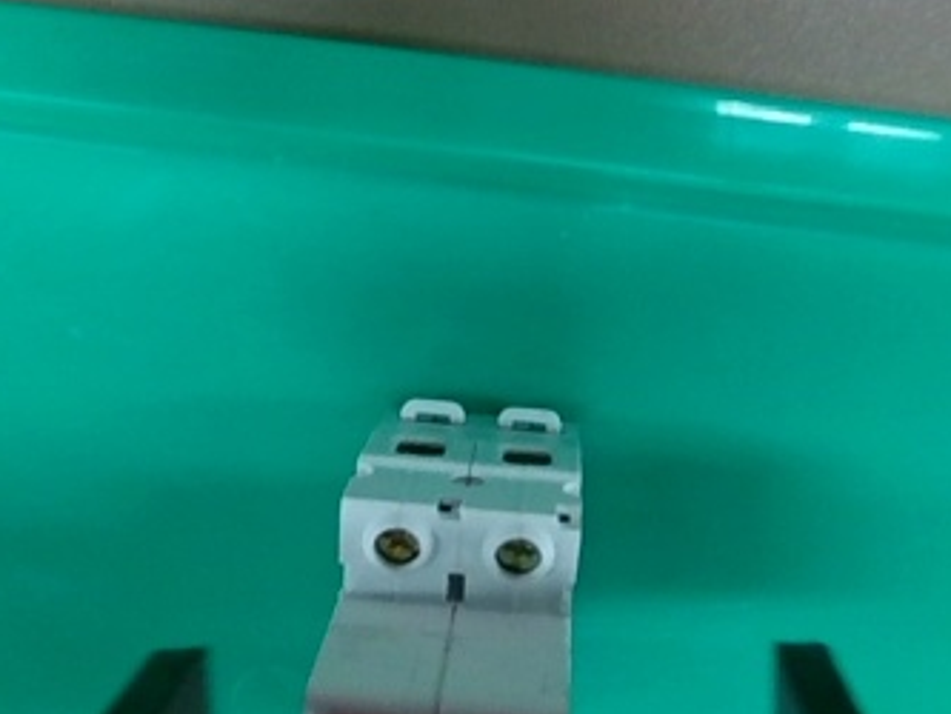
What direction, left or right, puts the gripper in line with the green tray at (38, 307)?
left
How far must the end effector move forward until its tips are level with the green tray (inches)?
approx. 1.7 inches
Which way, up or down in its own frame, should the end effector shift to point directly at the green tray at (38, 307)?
up
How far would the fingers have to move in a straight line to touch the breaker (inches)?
approx. 0.6 inches
